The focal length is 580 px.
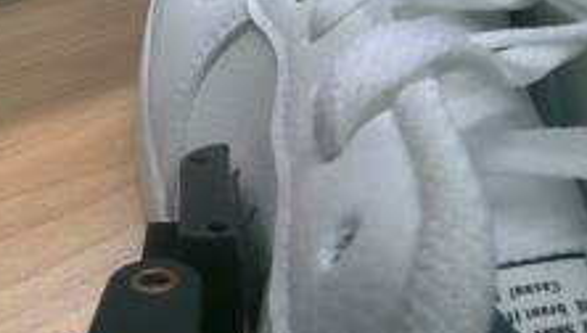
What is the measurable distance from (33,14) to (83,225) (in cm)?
8.3

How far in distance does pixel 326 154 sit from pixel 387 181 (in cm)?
1.2

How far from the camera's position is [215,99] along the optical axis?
0.12 m

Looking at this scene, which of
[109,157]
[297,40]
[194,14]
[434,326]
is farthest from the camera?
[109,157]

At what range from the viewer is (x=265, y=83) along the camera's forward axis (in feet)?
0.34

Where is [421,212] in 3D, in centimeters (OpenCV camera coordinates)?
(1.4, 0.5, 6.6)

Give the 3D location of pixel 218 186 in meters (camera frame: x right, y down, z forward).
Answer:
(-0.013, 0.003, 0.094)

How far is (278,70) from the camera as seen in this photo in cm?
9.7

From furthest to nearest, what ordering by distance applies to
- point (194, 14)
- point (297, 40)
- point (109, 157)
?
point (109, 157)
point (194, 14)
point (297, 40)

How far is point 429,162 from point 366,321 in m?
0.02

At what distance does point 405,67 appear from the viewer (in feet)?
0.26

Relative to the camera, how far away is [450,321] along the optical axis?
60 mm

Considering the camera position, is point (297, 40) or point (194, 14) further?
point (194, 14)

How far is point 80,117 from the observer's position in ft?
0.56

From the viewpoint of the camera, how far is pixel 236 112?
0.11 metres

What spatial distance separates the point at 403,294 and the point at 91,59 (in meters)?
0.15

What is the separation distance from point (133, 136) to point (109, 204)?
0.02 metres

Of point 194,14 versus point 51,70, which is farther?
point 51,70

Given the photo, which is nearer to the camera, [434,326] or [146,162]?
[434,326]

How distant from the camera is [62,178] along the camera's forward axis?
0.526ft

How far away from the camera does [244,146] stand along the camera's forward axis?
0.10m

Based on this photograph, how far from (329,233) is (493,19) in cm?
4.8

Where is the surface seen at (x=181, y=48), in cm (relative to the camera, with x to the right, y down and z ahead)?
(-2.5, -2.6, 12.5)
